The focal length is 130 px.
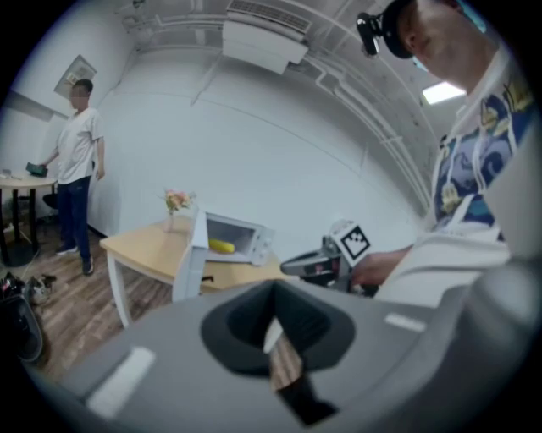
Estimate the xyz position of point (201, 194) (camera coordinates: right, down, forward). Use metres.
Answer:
(-0.776, -0.245, 1.275)

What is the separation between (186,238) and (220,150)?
1032 millimetres

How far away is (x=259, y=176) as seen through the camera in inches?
56.21

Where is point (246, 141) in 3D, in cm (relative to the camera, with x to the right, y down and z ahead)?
(-29.8, -87.5, 134.7)

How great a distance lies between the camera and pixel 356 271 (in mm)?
238

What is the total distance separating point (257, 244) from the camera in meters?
0.737

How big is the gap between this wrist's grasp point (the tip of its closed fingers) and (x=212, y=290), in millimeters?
477

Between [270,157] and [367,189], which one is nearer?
[270,157]

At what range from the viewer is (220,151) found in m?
1.281

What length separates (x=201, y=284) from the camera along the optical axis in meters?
0.428

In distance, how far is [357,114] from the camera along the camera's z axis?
130.4 centimetres

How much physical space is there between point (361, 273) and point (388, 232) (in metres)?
3.233

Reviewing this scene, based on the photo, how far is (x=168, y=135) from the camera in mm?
1094

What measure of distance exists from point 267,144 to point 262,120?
33.5cm

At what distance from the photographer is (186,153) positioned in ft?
3.886

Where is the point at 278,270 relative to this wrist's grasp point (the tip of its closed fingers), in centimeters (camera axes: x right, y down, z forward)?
(3.0, 30.3, 69.8)

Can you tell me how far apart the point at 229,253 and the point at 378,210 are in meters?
2.772

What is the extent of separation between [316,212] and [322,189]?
0.332 m

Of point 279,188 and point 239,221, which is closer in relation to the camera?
point 239,221

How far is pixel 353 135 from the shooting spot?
179.7 centimetres

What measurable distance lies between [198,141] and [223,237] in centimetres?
116.2

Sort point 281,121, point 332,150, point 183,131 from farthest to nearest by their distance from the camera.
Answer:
point 332,150, point 281,121, point 183,131

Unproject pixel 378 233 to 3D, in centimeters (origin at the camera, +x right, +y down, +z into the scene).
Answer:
(222.3, 36.2, 220.5)

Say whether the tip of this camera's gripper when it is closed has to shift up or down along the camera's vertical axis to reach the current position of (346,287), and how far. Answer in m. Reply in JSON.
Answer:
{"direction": "down", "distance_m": 0.092}

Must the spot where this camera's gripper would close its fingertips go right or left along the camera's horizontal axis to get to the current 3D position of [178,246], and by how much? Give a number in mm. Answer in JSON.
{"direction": "left", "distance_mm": 539}

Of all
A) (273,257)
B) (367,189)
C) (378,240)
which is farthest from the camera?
(378,240)

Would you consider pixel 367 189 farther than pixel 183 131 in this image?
Yes
